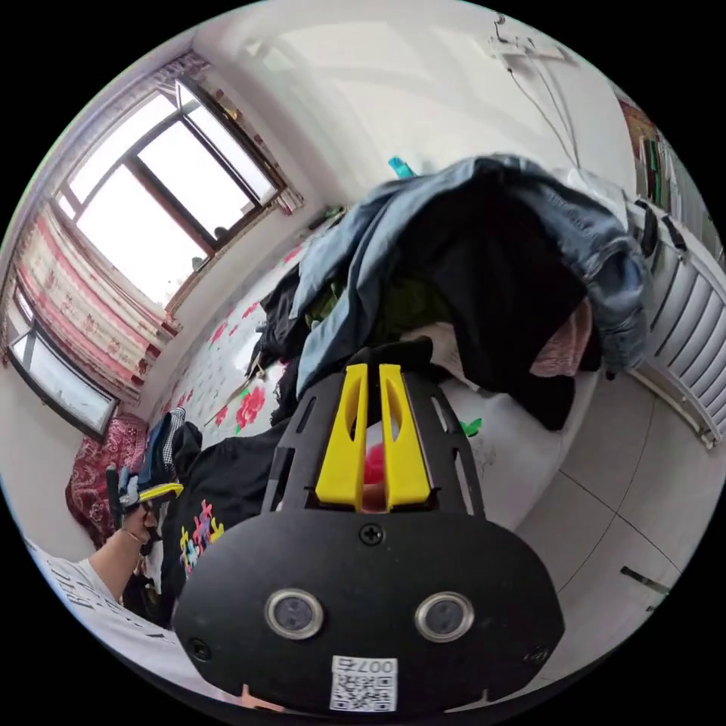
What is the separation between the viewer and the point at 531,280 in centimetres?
22.2

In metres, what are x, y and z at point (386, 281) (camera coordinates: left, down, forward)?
(-0.044, -0.149, 0.341)

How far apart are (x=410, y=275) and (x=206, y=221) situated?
2.596 metres

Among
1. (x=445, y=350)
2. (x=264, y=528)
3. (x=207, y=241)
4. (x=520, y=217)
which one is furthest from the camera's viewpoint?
(x=207, y=241)

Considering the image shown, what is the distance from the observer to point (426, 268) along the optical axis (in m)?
0.283

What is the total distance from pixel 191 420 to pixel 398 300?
4.205ft

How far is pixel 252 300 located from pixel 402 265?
154.0cm

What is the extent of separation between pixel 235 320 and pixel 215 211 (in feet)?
4.822

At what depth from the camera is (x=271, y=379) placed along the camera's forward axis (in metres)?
0.731

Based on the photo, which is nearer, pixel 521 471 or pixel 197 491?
pixel 521 471

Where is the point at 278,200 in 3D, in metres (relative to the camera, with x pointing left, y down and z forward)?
(0.828, -1.706, 1.649)

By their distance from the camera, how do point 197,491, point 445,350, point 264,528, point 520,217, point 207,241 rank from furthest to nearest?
point 207,241 → point 197,491 → point 445,350 → point 520,217 → point 264,528

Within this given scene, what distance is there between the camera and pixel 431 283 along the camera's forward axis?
11.55 inches

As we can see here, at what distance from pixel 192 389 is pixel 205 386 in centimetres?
28.6

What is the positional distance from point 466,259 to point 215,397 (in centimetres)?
114.7

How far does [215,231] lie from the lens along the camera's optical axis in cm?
170.1

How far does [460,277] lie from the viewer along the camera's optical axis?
0.246m

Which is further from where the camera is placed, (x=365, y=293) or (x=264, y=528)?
(x=365, y=293)

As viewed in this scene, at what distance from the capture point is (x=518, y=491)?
243 mm

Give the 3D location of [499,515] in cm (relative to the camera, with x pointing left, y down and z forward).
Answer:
(-21.4, 22.4, 23.8)

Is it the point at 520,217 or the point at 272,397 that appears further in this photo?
the point at 272,397

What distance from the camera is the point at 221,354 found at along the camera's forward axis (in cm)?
122.2

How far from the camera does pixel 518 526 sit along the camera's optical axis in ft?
0.700
